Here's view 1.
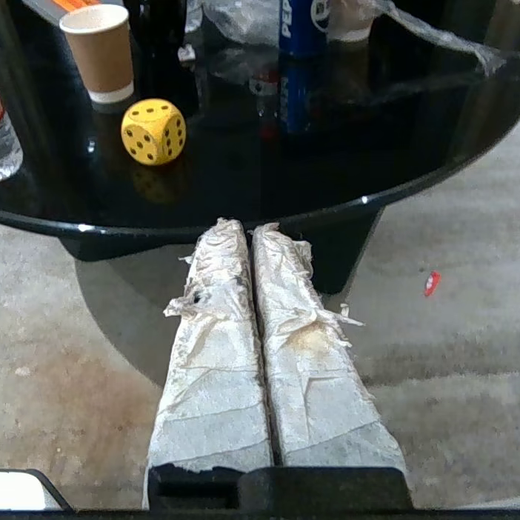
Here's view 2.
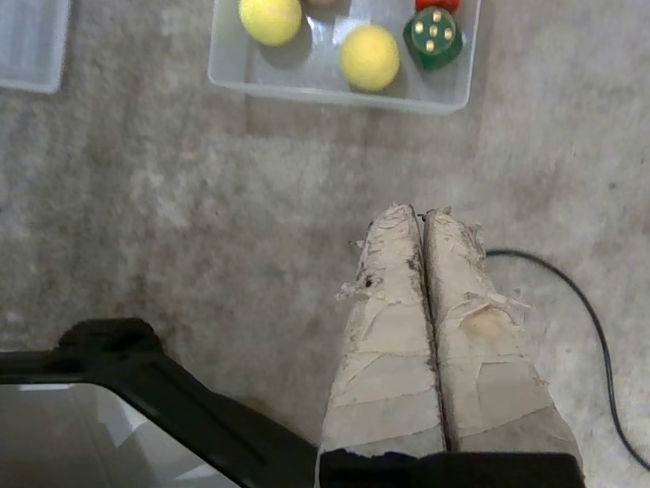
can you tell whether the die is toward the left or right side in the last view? right
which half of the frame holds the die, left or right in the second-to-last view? left
